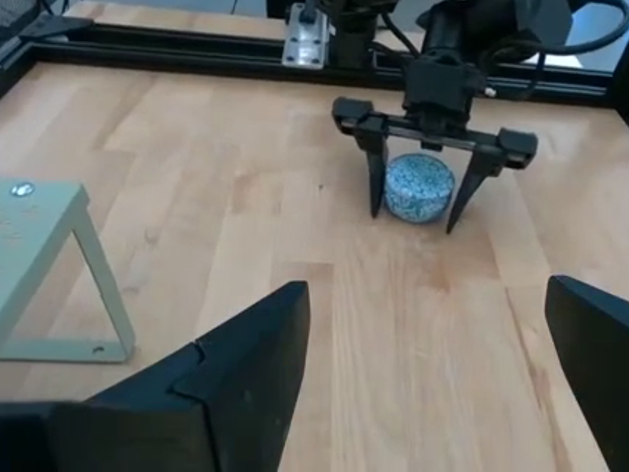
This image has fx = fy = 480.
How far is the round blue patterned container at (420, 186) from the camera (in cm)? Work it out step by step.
Real size ≈ 6.3 cm
Edge pixels: (384, 187), (454, 187)
Size in pixels = 454 − 384 = 70 px
Depth = focal length × real size ÷ size in pixels = 480 × 6.3 ÷ 70 = 43.2 cm
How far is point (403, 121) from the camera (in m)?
0.433
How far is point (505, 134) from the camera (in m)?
0.403
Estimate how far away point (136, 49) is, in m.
0.564
